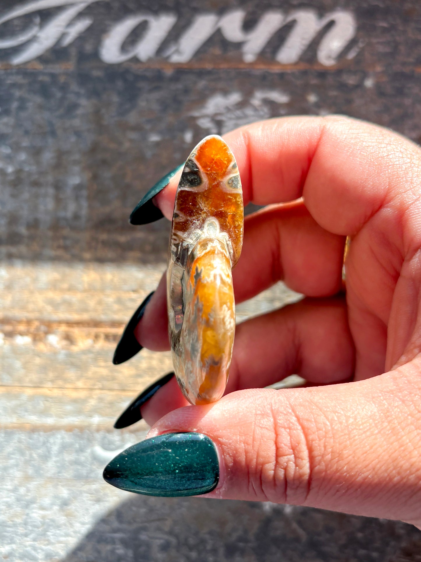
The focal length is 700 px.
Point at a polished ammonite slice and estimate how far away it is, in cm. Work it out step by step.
Position in the image: (205, 270)
Edges: (198, 403), (211, 135)
Size in pixels = √((211 - 198)² + (403 - 135)²) = 268 px
Real size ≈ 5.2 cm
Depth = focal length × real size / size in pixels = 700 × 5.2 / 268 = 13.6 cm
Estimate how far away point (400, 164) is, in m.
0.161
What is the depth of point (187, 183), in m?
0.137
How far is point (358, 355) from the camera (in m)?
0.191
